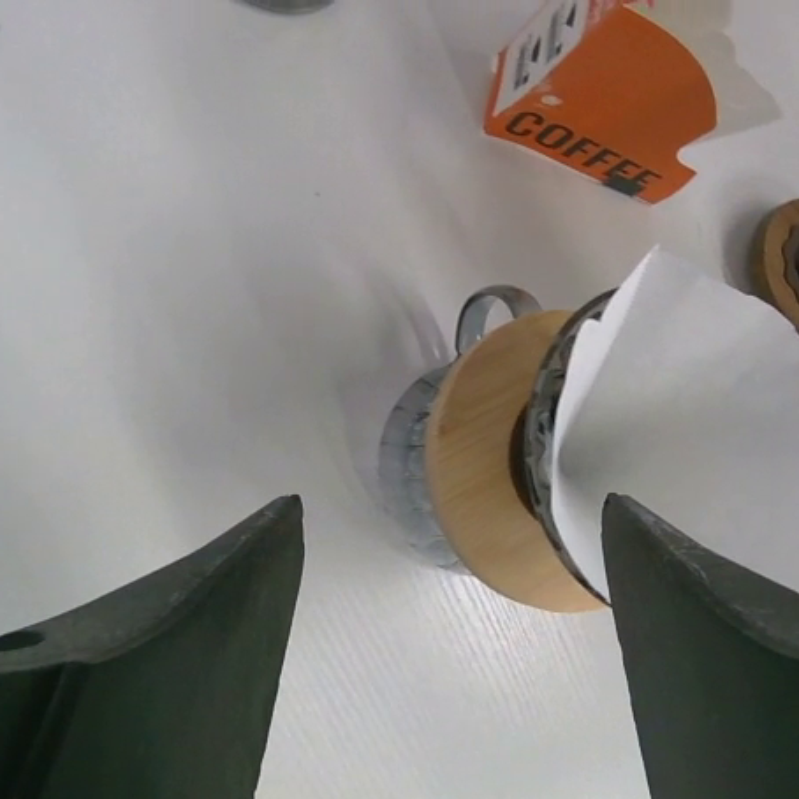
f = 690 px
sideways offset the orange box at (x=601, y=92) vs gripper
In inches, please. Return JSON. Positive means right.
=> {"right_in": 2.9}
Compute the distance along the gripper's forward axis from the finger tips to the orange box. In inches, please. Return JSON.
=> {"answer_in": 10.4}
